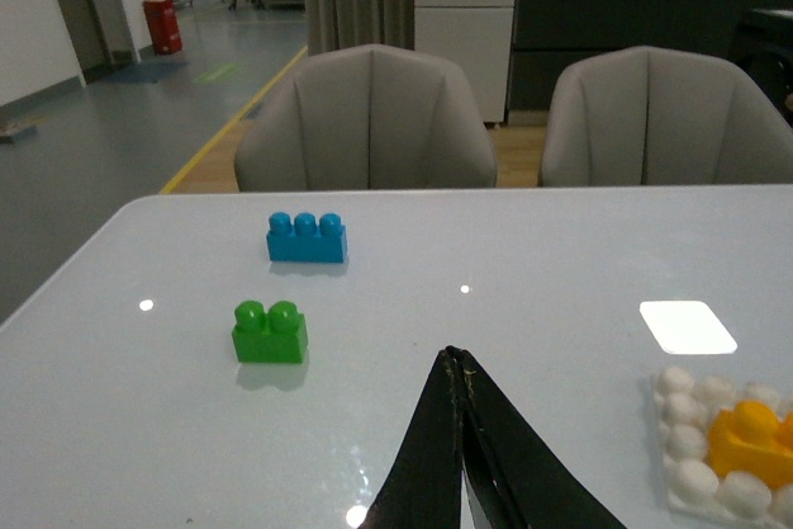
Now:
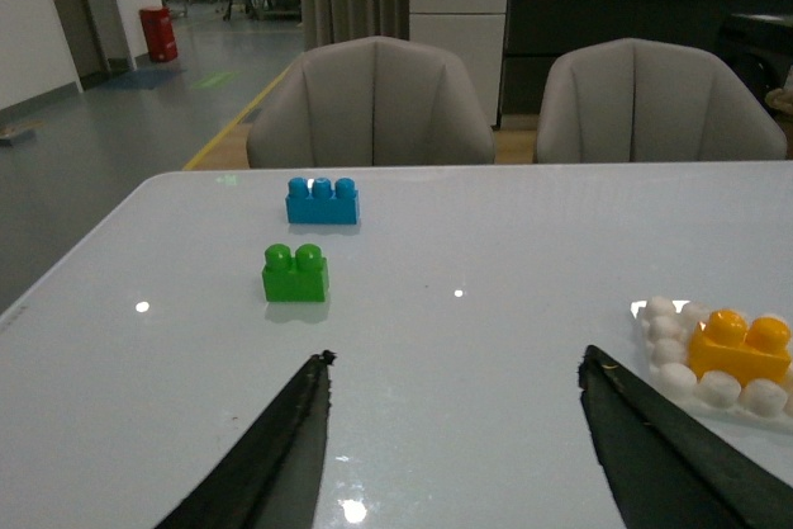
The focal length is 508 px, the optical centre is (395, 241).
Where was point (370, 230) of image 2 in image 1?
[359, 269]
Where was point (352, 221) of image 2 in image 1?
[339, 260]
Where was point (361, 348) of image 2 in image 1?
[338, 425]
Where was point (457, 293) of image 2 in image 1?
hidden
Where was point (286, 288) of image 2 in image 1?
[260, 349]
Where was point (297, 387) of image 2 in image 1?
on the gripper
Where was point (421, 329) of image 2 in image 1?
[406, 400]
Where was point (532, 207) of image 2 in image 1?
[535, 241]
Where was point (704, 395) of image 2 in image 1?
[728, 502]
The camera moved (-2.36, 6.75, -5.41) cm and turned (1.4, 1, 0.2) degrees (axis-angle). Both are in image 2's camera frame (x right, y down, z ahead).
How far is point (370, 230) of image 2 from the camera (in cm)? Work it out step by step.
In image 1: (359, 269)
Lens distortion: small
Without the rotation = (359, 269) rotated by (-1.4, -1, -0.2) degrees = (350, 282)
Shift in y = 282 − 230 = 52 px
Pixels from centre = 282 − 241 = 41 px
Depth = (focal length × move down − pixels from centre × move ahead) ÷ shift = (508 × 6.75 − 41 × (-5.41)) ÷ 52 = (3429 − (-221.81)) ÷ 52 = 3650.81 ÷ 52 = 70.2 cm
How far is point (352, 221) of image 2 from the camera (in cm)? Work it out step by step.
In image 1: (339, 260)
Lens distortion: small
Without the rotation = (339, 260) rotated by (-1.4, -1, -0.2) degrees = (330, 273)
Shift in y = 273 − 221 = 52 px
Pixels from centre = 273 − 241 = 32 px
Depth = (focal length × move down − pixels from centre × move ahead) ÷ shift = (508 × 6.75 − 32 × (-5.41)) ÷ 52 = (3429 − (-173.12)) ÷ 52 = 3602.12 ÷ 52 = 69.3 cm
